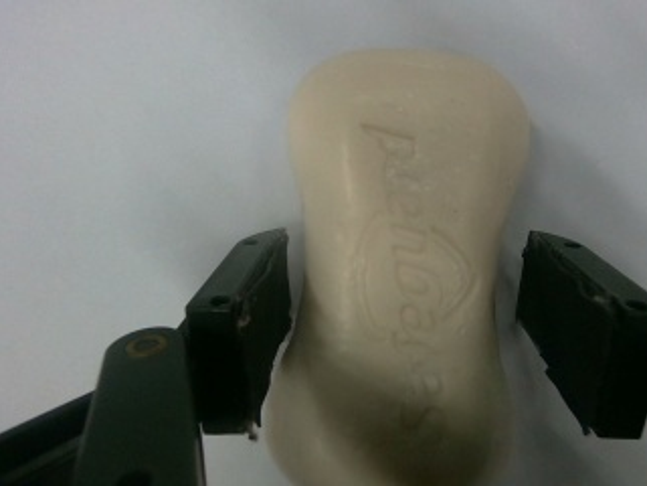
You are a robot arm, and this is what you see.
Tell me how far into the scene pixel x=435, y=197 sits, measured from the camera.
roughly 0.078 m
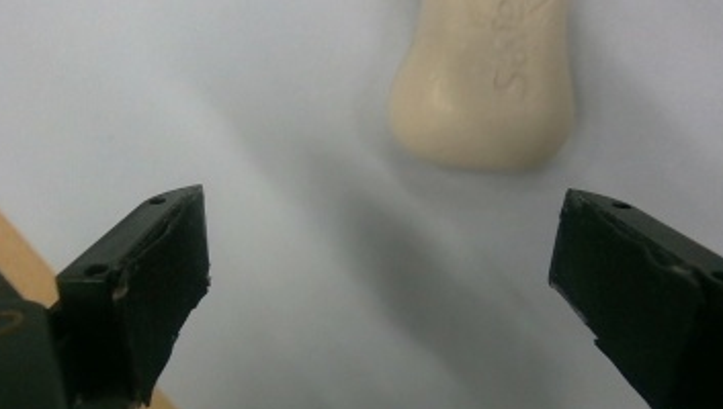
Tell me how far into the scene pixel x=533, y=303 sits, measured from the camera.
roughly 0.151 m
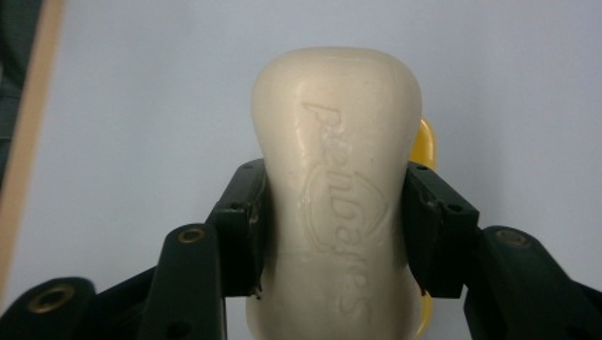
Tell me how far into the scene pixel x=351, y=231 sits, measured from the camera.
roughly 0.068 m
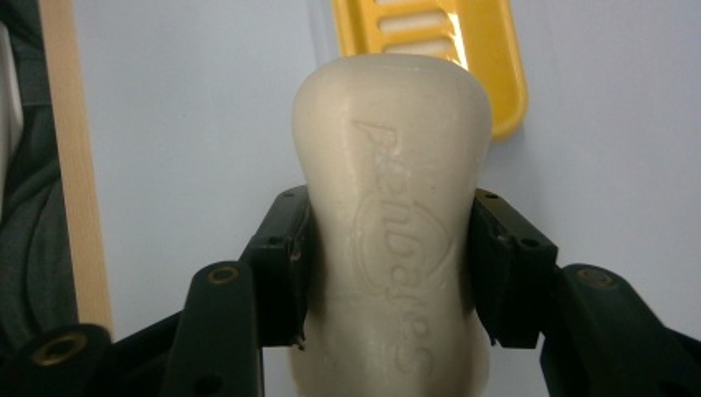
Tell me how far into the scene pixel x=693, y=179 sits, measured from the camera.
roughly 0.226 m
